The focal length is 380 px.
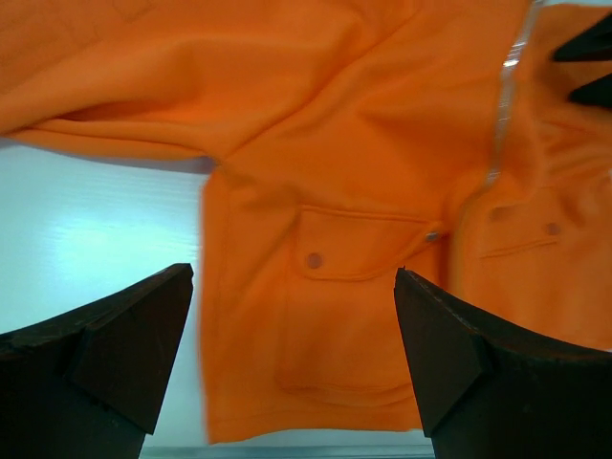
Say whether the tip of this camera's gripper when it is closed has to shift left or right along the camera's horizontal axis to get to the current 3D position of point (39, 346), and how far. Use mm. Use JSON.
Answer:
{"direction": "left", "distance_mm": 43}

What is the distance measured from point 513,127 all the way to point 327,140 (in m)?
0.198

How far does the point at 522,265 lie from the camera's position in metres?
0.405

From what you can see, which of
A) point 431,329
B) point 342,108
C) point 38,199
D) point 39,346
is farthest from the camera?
point 342,108

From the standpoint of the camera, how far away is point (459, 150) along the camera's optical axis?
1.338 feet

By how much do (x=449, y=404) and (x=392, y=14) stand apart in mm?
429

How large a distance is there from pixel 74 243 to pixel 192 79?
7.19 inches

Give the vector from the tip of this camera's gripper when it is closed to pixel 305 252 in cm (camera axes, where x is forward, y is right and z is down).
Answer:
(21.1, 0.6, 0.2)

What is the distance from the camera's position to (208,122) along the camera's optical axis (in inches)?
13.63

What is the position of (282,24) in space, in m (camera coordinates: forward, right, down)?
(0.377, -0.024, -0.211)

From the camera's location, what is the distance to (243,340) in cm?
33.9

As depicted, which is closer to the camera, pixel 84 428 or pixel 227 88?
pixel 84 428

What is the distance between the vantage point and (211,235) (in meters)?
0.343

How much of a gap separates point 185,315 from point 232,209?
0.682ft

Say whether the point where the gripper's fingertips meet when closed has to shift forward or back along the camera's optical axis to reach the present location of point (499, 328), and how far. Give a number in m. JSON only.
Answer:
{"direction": "back", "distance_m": 0.066}

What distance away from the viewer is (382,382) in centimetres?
35.9

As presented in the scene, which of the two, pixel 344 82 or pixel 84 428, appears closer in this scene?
pixel 84 428

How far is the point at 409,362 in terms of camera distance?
0.125 m

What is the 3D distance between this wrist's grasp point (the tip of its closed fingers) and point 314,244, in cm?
21.4

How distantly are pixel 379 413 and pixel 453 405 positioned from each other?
30.0cm

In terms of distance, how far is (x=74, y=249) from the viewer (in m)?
0.328

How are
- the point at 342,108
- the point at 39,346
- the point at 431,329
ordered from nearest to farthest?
the point at 39,346 < the point at 431,329 < the point at 342,108

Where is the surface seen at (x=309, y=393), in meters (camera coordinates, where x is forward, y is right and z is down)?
(0.344, 0.003, 0.148)

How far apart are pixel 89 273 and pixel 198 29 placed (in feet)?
0.817

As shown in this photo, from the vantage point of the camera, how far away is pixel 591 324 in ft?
1.367

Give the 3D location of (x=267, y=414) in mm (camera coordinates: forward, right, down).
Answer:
(334, -35, 162)
